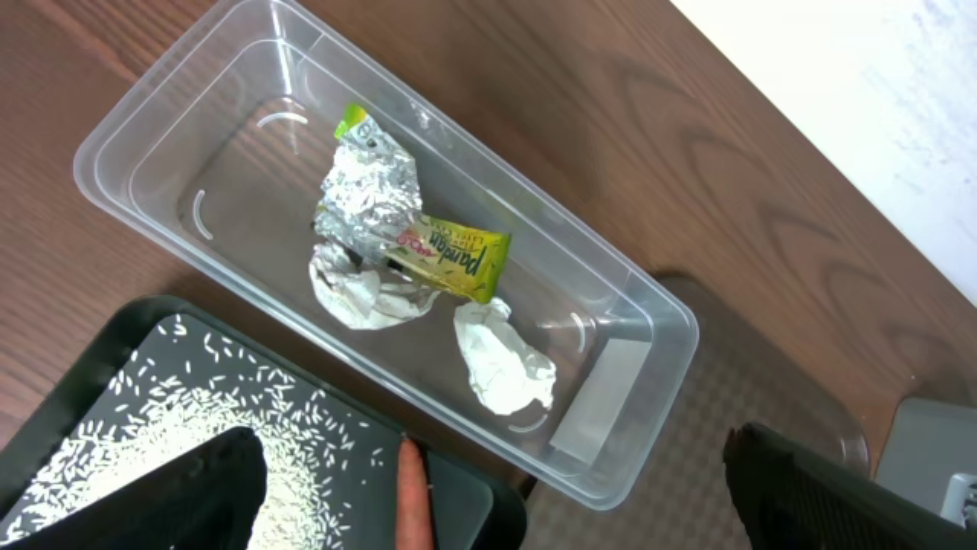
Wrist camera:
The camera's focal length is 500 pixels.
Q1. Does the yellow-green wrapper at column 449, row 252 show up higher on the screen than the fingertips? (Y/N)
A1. Y

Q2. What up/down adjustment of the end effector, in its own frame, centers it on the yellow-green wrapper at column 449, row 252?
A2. down: 2.2 in

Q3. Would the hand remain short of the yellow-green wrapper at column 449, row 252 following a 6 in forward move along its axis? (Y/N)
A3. Y

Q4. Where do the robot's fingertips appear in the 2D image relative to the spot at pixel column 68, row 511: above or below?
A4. above

